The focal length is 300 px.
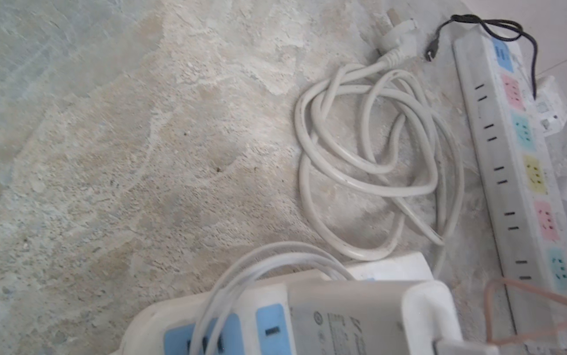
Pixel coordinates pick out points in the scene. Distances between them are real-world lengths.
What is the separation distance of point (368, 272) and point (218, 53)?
0.16 meters

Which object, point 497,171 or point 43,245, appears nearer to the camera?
point 43,245

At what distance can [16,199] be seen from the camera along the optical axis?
107 mm

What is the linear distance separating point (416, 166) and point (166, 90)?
22.3cm

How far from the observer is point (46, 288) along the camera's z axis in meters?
0.10

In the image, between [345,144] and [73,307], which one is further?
[345,144]

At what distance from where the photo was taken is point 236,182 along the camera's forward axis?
0.575 ft

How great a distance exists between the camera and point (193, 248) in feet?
0.49

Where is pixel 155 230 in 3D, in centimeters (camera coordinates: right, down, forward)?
(-6.5, 2.5, 13.9)

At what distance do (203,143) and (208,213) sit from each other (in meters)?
0.04

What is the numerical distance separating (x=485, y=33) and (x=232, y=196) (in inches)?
13.80

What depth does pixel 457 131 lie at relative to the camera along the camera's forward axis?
351mm

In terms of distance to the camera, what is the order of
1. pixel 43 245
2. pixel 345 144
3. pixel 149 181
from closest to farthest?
pixel 43 245 → pixel 149 181 → pixel 345 144

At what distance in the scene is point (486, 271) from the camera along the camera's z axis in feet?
1.01

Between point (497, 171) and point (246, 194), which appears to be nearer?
point (246, 194)

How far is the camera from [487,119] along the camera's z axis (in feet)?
1.16

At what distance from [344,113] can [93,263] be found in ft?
0.67

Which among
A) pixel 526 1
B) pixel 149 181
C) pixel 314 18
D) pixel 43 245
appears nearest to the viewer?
pixel 43 245

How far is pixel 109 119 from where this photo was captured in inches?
5.56

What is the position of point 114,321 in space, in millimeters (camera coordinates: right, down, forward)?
(-76, 61, 117)

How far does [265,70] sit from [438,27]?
0.27 m

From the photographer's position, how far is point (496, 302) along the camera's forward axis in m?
0.30

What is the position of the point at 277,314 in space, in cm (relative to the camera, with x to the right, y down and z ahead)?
(-0.4, 5.8, 13.1)
